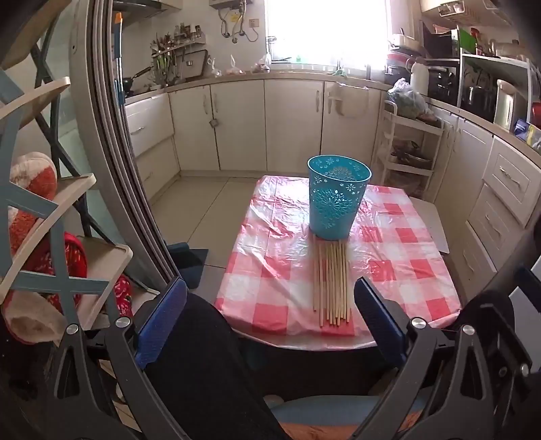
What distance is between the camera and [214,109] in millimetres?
1274

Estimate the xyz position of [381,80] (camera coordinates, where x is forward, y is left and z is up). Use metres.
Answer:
(1.279, -0.962, 1.184)

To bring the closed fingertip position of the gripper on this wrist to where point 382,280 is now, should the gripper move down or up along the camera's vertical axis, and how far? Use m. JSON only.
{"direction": "down", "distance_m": 0.086}

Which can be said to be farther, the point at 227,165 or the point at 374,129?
the point at 227,165

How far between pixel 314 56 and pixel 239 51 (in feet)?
2.19

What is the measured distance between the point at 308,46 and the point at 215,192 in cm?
150.9

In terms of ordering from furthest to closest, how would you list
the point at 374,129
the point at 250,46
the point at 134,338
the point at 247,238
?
the point at 250,46, the point at 374,129, the point at 247,238, the point at 134,338

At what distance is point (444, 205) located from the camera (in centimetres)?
92.7

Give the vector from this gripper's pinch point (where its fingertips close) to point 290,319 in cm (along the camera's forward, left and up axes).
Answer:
(19.6, -3.8, -13.4)

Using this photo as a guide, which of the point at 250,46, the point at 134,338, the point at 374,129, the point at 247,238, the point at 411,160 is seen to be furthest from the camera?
the point at 250,46

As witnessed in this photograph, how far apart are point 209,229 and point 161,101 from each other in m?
1.08

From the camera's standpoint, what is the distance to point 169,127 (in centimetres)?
141.0

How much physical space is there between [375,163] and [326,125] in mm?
445

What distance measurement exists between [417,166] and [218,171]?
142.2 cm

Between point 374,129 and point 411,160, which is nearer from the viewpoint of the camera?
point 411,160

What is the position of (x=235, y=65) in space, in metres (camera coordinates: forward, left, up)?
(1.467, 0.287, 1.377)

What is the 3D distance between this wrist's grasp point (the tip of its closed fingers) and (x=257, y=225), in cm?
41.7

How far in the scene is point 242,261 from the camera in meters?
0.45

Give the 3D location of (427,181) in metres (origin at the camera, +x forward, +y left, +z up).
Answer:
(1.051, -1.039, 0.253)

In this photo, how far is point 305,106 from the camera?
3.891 feet

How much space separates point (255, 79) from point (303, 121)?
44.1 cm

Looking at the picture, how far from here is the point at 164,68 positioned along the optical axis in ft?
4.58

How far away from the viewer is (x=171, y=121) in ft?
4.64

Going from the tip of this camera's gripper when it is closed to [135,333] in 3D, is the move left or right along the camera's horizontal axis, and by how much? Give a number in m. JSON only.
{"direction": "left", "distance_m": 0.050}

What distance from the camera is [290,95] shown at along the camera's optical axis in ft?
3.80

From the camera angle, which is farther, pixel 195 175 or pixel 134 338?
pixel 195 175

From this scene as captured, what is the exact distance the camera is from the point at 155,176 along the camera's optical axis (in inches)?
52.69
